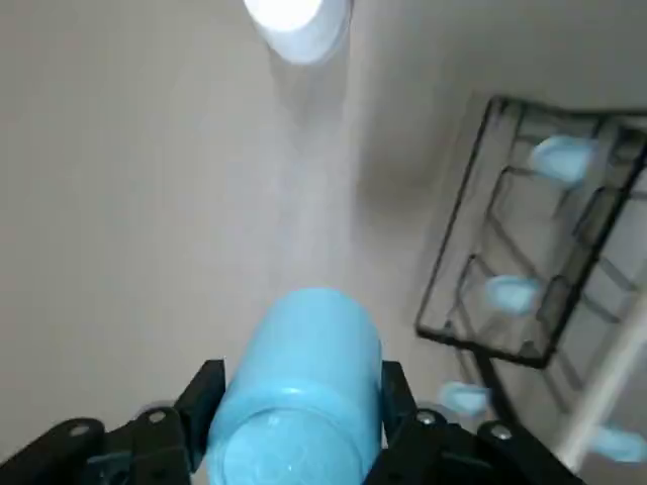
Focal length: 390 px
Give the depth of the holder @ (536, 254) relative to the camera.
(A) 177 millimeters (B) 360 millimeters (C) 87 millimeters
B
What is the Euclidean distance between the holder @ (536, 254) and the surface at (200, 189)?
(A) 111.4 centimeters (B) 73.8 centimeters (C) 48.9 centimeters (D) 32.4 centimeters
D
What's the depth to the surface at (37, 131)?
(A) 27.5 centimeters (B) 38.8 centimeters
B
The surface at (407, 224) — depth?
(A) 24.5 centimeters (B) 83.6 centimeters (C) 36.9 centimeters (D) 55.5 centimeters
C
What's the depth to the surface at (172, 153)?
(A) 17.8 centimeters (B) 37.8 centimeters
B
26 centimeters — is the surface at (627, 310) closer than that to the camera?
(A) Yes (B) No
A
